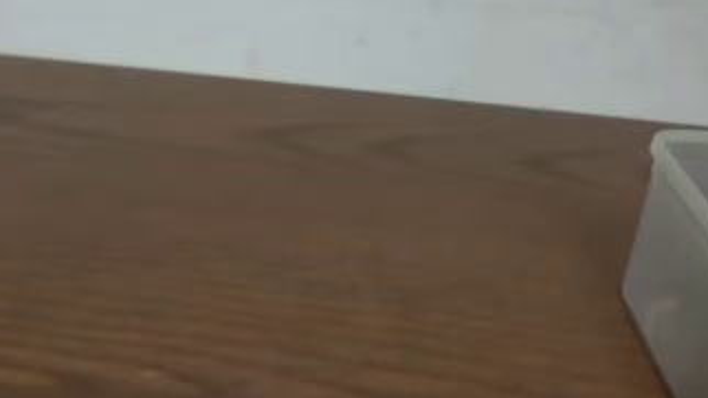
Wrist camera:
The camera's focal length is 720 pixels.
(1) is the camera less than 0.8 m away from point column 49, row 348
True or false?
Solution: true
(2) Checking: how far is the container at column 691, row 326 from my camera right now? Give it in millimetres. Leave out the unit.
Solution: 313
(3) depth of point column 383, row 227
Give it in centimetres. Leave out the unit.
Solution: 44.4
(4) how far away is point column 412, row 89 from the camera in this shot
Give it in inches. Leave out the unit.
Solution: 24.0
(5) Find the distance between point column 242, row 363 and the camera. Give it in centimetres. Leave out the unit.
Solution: 33.5
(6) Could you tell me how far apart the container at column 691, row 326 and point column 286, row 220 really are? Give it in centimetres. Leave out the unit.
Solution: 23.5
